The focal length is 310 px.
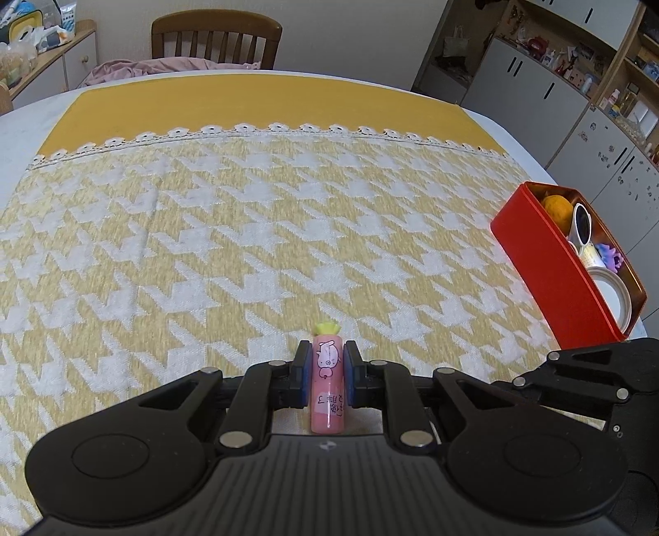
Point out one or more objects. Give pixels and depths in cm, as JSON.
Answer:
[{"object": "pink tube", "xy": [328, 384], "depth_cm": 13.6}]

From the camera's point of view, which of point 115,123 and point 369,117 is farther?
point 369,117

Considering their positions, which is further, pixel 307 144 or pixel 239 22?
pixel 239 22

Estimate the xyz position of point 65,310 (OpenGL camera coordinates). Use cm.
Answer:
(-16.7, -2.3, -14.3)

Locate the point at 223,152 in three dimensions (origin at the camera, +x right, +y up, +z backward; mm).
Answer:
(-96, 113, -258)

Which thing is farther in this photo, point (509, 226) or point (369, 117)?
point (369, 117)

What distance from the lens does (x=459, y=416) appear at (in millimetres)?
68

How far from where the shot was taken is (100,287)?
0.160 meters

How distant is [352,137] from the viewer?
1.058 ft

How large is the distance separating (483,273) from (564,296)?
3.35 inches

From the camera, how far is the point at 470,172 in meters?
0.355

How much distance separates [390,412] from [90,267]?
0.666 ft

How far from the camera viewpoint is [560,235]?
215 millimetres

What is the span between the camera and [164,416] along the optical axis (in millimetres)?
62

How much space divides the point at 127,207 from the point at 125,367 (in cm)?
12.8

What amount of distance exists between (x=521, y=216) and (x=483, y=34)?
2962 millimetres

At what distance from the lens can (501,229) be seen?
0.280 m

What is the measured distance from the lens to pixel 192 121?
0.279m
